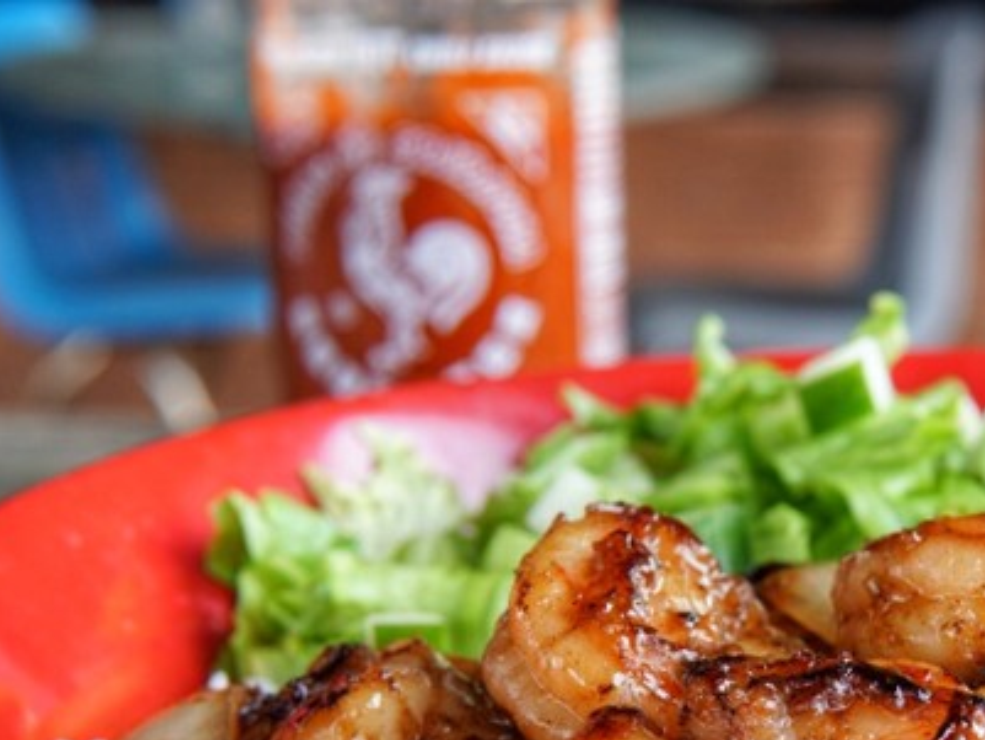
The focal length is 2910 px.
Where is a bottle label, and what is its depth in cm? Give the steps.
Position in the image: (445, 205)
Edges: (278, 229), (617, 180)
Apparent size = √((617 - 278)² + (229 - 180)²) = 343 px
Real size ≈ 5.9 cm
Distance from the camera = focal length · real size / apparent size = 2910 · 5.9 / 343 = 50.1 cm
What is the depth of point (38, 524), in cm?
37.2
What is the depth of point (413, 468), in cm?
42.8
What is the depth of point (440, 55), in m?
0.488
